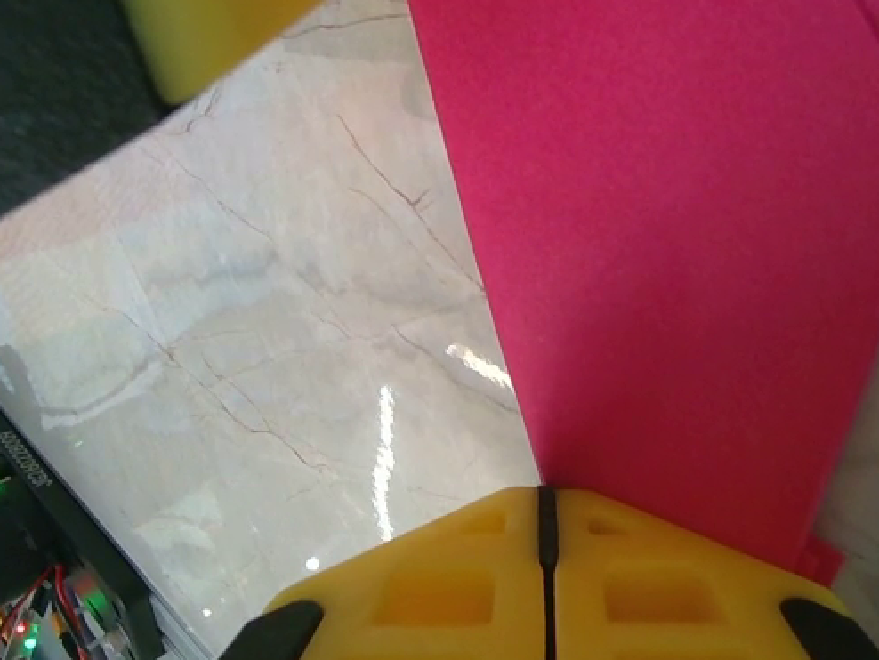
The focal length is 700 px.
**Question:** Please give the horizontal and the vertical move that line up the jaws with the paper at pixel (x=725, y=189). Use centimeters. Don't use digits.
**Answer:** Right two centimetres, up five centimetres

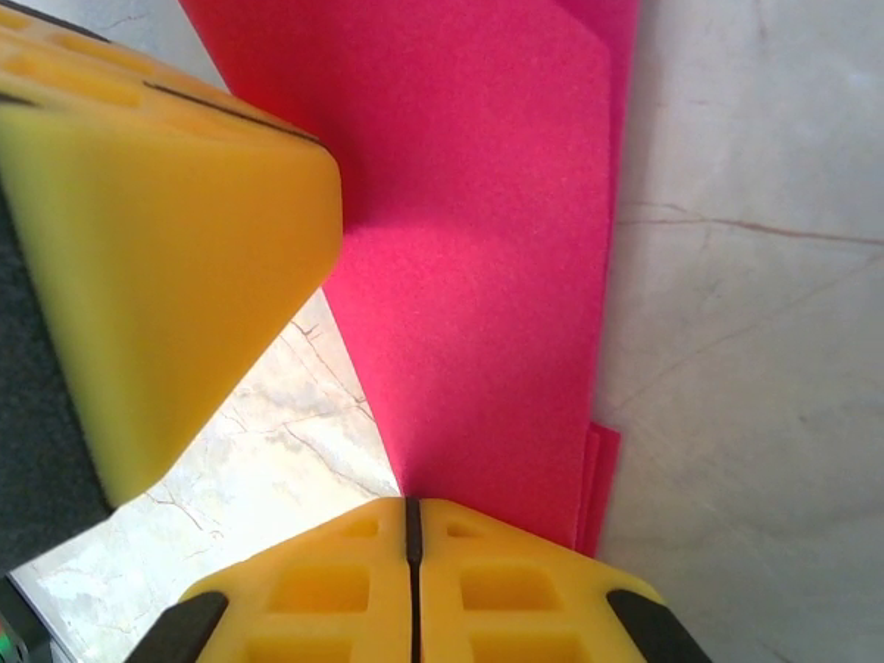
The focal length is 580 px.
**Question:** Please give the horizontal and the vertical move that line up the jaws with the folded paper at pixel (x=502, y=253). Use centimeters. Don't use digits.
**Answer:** Right one centimetre, up five centimetres

